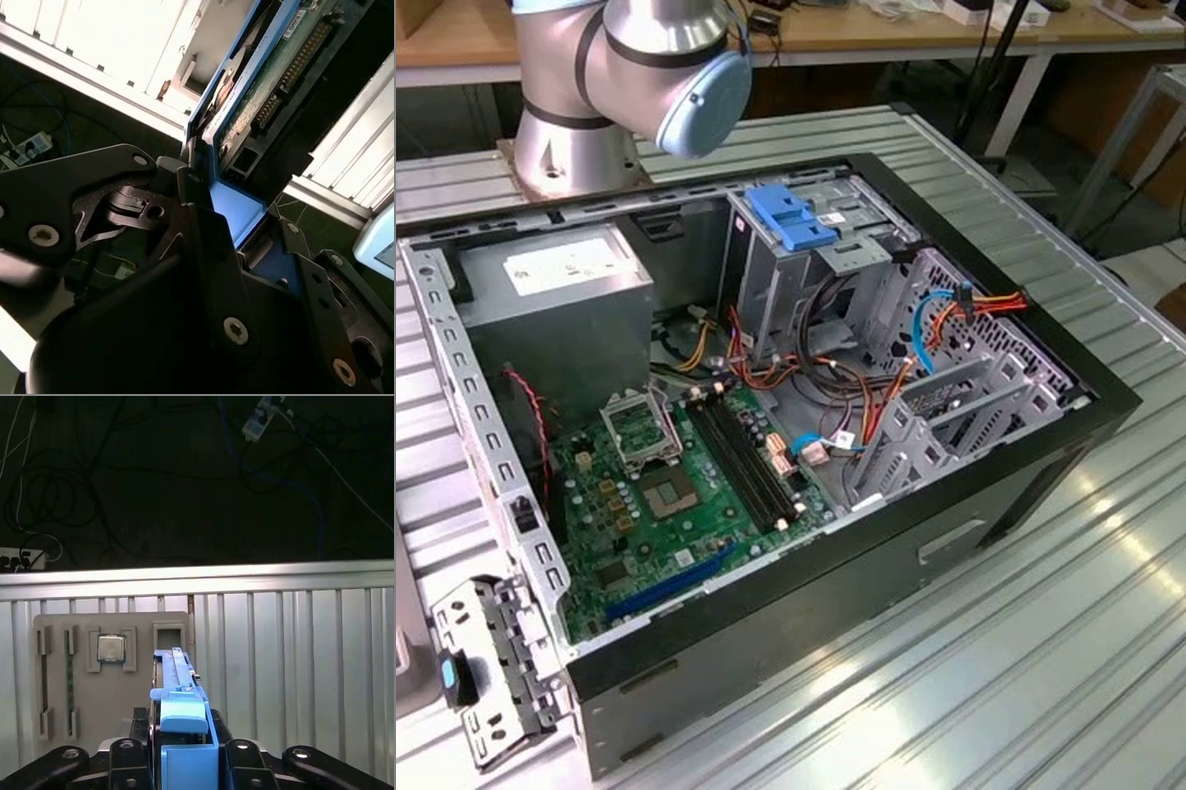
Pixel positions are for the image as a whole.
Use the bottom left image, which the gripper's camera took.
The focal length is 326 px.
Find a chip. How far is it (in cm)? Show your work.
Pixel: (110, 648)
Edges: (110, 661), (112, 634)
Span in the image = √((112 − 110)² + (661 − 634)²) = 27 px
Actual span ≈ 3.6 cm
Distance from the camera = focal length × actual span ÷ span in the image = 326 × 3.6 ÷ 27 = 43.5 cm
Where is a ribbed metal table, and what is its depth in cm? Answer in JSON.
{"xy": [307, 667], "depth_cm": 43.9}
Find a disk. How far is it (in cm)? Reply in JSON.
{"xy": [177, 679], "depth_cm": 16.3}
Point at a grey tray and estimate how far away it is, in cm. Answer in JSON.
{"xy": [57, 676], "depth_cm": 42.8}
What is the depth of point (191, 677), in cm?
16.4
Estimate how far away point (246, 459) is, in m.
1.270
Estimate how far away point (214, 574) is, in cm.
43.7
